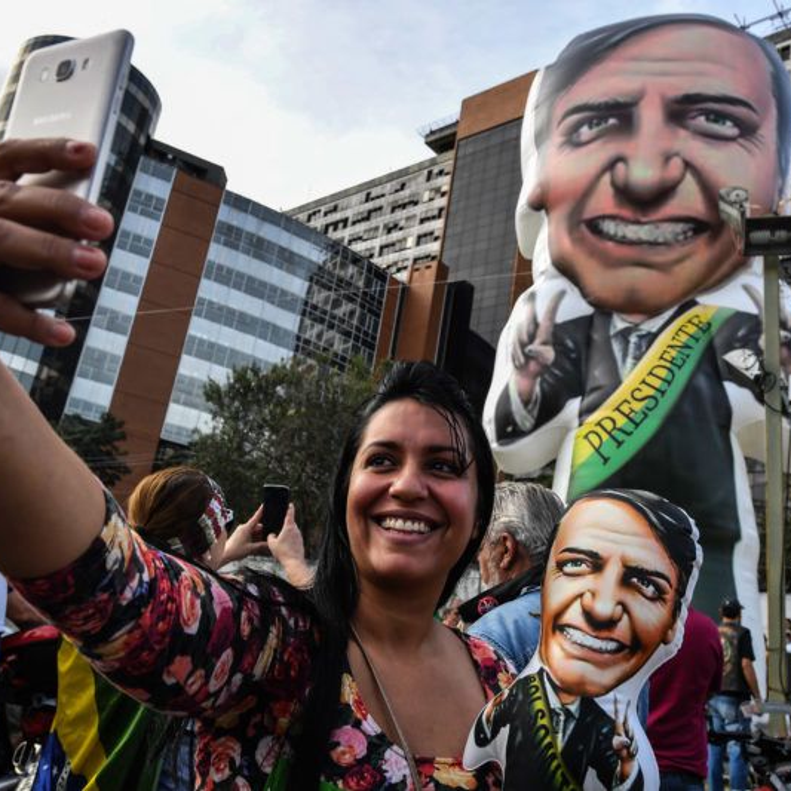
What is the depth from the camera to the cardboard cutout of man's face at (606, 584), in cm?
107.6
